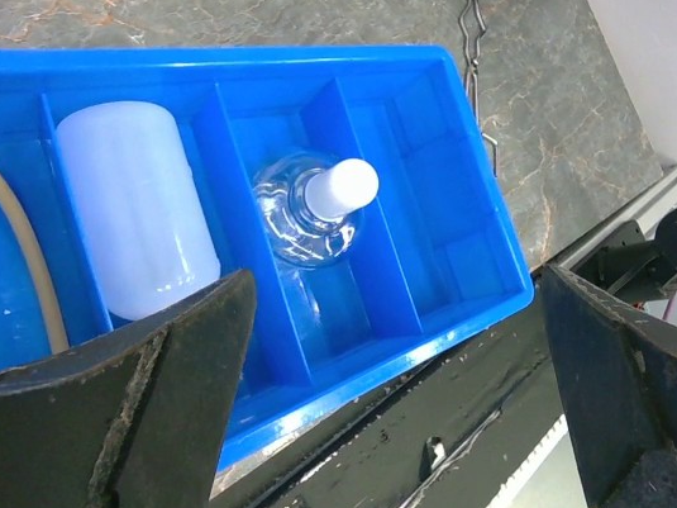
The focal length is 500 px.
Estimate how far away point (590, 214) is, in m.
0.57
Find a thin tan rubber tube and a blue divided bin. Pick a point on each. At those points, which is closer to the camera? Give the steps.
Thin tan rubber tube: at (12, 208), depth ~ 24.1 cm
Blue divided bin: at (434, 271), depth ~ 41.3 cm
Depths: 24.1 < 41.3
Closer: thin tan rubber tube
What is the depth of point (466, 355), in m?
0.41
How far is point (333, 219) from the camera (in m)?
0.29
